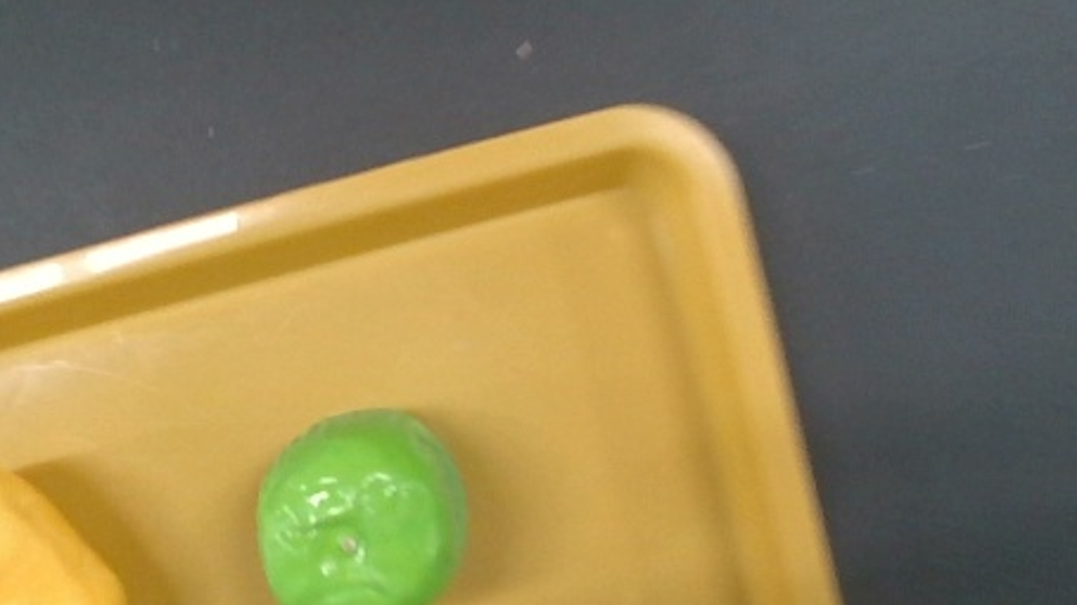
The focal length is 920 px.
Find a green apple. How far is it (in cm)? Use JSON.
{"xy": [364, 497], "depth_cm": 27.8}
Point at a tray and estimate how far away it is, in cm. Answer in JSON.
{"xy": [546, 288], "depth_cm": 33.8}
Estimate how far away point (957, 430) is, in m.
0.343
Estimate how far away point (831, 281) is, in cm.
34.0
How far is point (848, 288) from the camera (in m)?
0.341
